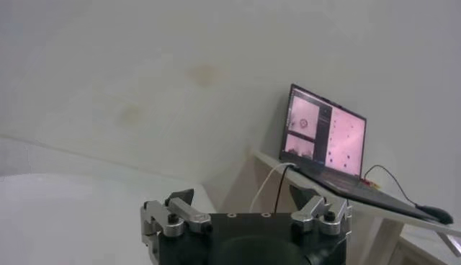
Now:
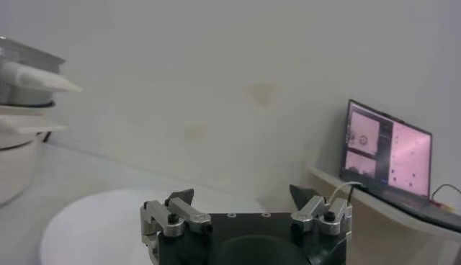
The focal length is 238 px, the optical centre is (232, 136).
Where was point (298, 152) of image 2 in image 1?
[242, 135]
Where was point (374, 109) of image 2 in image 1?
[314, 94]
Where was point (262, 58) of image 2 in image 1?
[204, 38]
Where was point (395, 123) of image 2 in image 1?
[333, 108]
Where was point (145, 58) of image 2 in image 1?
[72, 32]
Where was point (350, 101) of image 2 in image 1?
[292, 86]
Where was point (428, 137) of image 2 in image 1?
[362, 121]
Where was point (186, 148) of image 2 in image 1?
[122, 131]
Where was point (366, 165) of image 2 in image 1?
[306, 147]
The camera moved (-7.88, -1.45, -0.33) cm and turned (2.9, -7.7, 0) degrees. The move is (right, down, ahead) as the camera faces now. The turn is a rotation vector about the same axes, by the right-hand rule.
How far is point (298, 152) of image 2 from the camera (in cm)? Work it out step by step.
In image 1: (242, 135)
Lens distortion: small
Corrected for the turn = (242, 135) rotated by (-2.9, 7.7, 0) degrees = (274, 147)
Shift in x = 274 - 298 = -24 px
Pixels from centre = 274 - 232 = 42 px
Depth = (focal length × move right - pixels from centre × move ahead) / shift = (238 × (-7.88) - 42 × (-0.33)) / (-24) = (-1875.44 - (-13.86)) / (-24) = -1861.58 / (-24) = 77.6 cm
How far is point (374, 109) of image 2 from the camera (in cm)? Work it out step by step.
In image 1: (314, 94)
Lens distortion: small
Corrected for the turn = (314, 94) rotated by (-2.9, 7.7, 0) degrees = (351, 104)
Shift in x = 351 - 374 = -23 px
Pixels from centre = 351 - 232 = 119 px
Depth = (focal length × move right - pixels from centre × move ahead) / shift = (238 × (-7.88) - 119 × (-0.33)) / (-23) = (-1875.44 - (-39.27)) / (-23) = -1836.17 / (-23) = 79.8 cm
